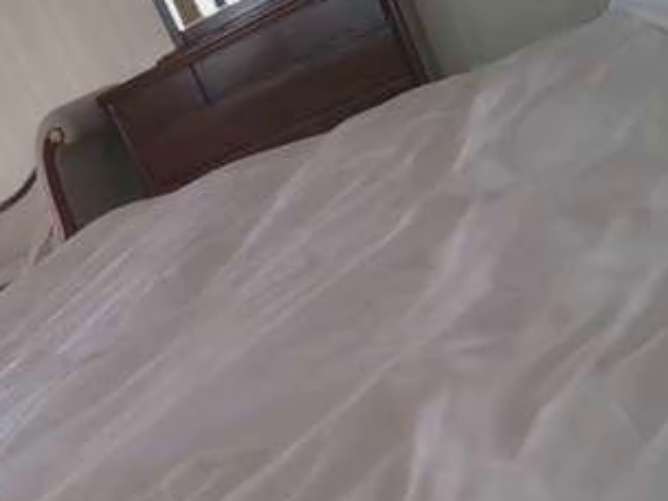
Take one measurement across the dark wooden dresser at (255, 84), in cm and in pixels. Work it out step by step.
Real size ≈ 113.9 cm
Edge pixels: (125, 147), (404, 13)
Size in the image = sqrt((404 - 125)^2 + (147 - 13)^2) = 310 px
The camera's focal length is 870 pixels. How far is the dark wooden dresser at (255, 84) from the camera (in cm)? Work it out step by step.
Distance from the camera = focal length * real size / size in the image = 870 * 113.9 / 310 = 319.7 cm
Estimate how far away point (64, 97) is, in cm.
377.1
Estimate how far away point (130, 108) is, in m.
3.252
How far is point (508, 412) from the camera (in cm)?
43.8
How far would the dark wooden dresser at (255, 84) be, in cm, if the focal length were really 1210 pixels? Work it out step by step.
Distance from the camera = focal length * real size / size in the image = 1210 * 113.9 / 310 = 444.6 cm
